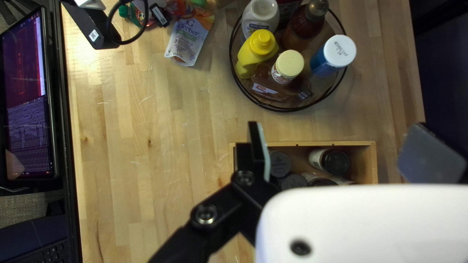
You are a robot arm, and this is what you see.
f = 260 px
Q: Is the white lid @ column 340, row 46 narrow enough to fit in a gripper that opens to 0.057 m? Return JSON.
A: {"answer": true}
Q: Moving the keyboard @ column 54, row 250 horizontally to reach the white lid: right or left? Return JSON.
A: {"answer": "right"}
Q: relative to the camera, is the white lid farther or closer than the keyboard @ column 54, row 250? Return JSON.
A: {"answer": "closer"}
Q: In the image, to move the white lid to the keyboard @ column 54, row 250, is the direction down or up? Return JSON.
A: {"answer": "down"}
